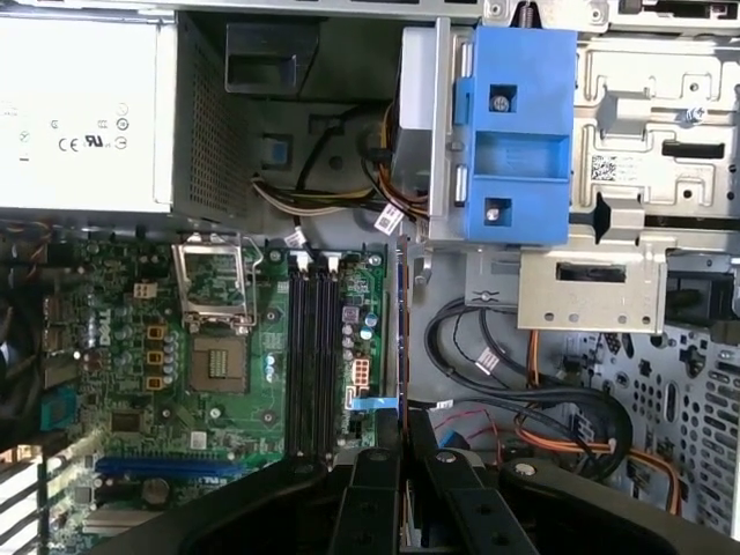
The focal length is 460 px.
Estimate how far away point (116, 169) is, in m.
0.185
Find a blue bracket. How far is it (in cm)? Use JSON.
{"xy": [515, 103], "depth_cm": 17.4}
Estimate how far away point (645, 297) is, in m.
0.185
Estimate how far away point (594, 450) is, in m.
0.268
